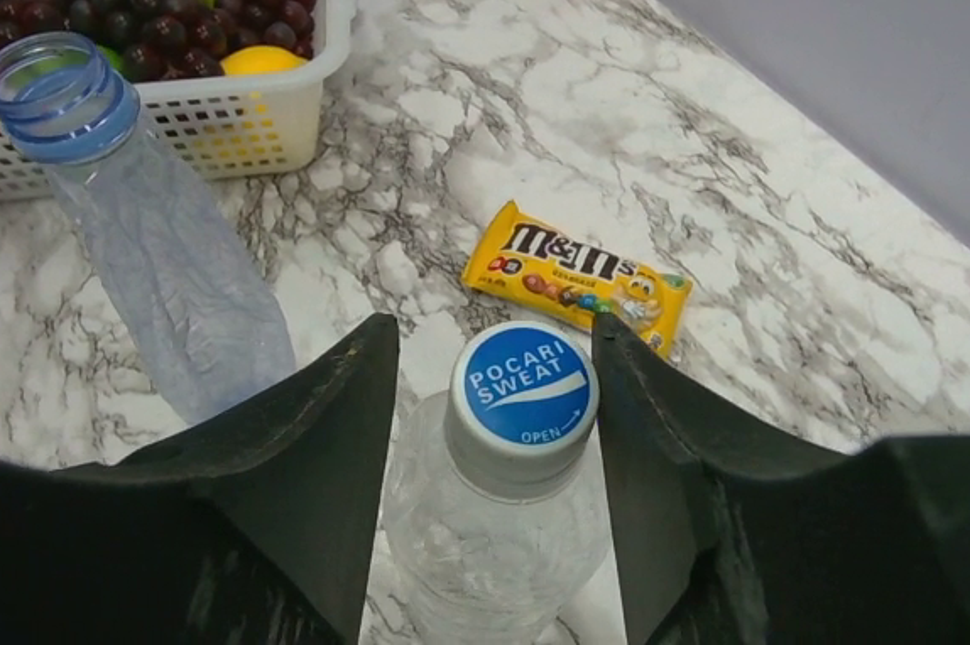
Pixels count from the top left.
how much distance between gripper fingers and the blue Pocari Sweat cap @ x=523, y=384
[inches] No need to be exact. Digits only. 1
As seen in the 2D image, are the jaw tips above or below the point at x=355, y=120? Below
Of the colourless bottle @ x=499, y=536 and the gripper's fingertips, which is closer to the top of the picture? The gripper's fingertips
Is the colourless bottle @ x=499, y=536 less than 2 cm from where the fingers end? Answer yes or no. No
